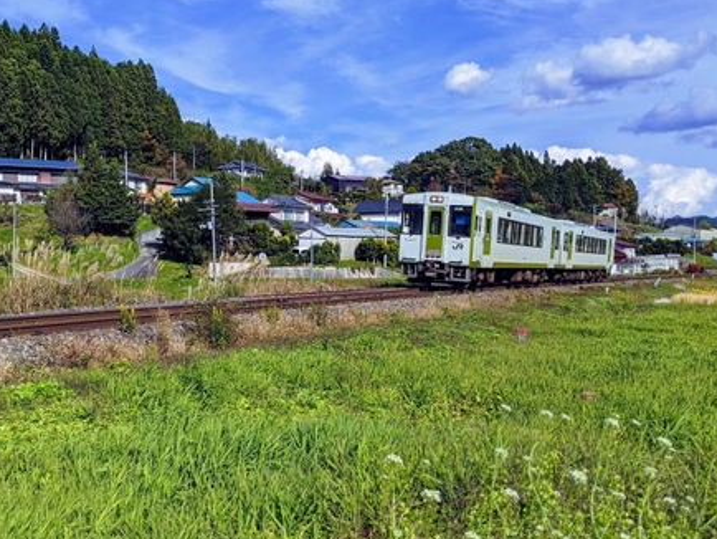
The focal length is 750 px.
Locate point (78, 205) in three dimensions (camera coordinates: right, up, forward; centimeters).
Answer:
(-1807, 409, 4698)

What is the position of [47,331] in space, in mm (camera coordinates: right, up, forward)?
(-4585, -919, 10735)

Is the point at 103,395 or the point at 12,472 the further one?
the point at 103,395

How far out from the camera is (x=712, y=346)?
13.8 m

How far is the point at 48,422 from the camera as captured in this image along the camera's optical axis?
20.9ft

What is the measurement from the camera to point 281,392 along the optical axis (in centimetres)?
793

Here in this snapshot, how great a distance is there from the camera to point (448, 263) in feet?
69.7

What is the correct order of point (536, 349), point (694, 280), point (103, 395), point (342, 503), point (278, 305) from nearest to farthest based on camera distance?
point (342, 503)
point (103, 395)
point (536, 349)
point (278, 305)
point (694, 280)

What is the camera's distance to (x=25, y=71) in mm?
71258

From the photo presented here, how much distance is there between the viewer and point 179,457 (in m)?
4.79

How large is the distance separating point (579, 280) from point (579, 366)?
2484cm

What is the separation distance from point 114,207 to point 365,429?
45.4m

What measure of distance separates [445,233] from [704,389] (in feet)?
43.9

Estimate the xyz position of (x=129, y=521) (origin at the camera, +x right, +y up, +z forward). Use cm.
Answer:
(-114, -125, 370)

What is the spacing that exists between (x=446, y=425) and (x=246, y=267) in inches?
548

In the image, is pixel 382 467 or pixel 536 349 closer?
pixel 382 467

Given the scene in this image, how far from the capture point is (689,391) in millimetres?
7872

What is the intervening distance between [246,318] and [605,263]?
100ft

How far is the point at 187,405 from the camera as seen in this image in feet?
22.6

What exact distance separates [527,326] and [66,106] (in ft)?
229

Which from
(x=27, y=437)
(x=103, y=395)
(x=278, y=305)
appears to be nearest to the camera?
(x=27, y=437)

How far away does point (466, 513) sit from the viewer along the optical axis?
391 cm
